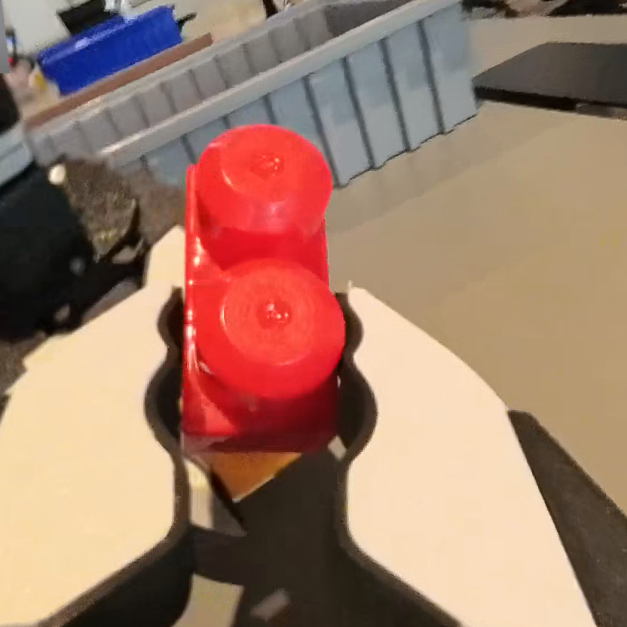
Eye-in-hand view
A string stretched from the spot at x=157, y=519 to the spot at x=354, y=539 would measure 0.024 m.
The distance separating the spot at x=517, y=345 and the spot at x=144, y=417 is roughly 0.214 m.
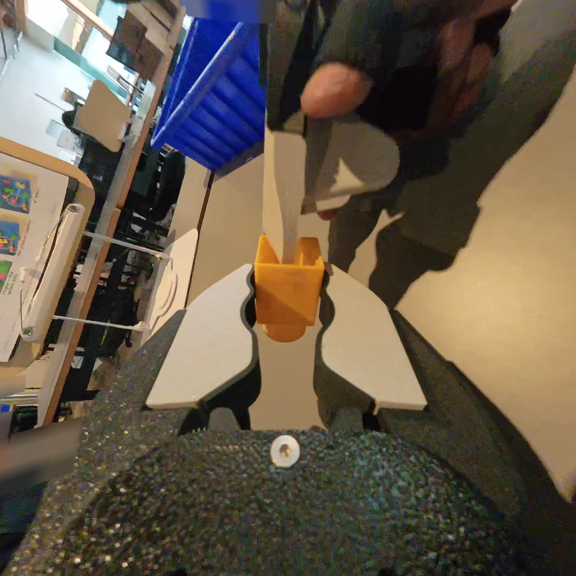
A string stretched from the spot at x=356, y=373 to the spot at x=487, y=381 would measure 0.094 m.
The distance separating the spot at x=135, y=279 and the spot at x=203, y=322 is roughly 4.334 m.
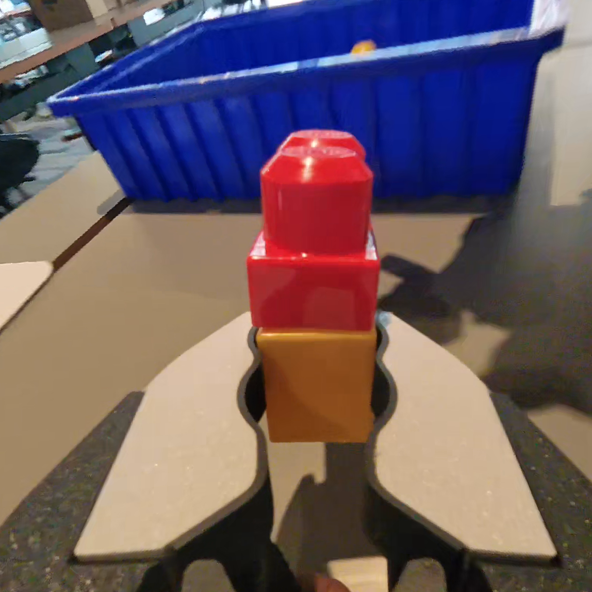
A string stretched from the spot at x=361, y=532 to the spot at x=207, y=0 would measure 3.181 m.
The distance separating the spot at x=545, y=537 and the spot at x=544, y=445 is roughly 0.021 m.
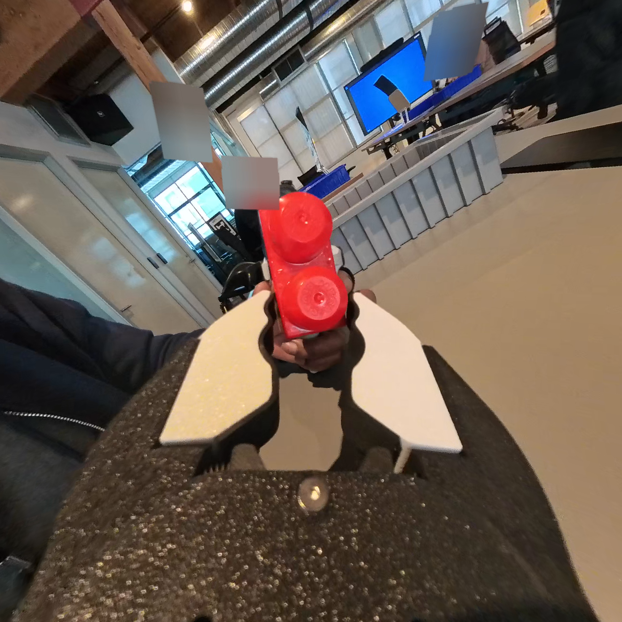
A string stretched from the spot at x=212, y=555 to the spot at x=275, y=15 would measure 5.553 m.
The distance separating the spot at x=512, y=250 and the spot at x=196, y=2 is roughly 5.297 m.
